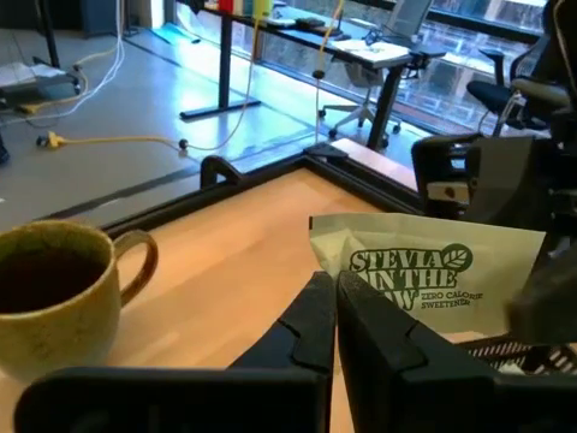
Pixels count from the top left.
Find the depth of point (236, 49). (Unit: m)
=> About 4.46 metres
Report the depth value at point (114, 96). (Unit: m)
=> About 3.33 metres
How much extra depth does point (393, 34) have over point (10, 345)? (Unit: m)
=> About 2.26 metres
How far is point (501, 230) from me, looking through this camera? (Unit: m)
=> About 0.12 metres
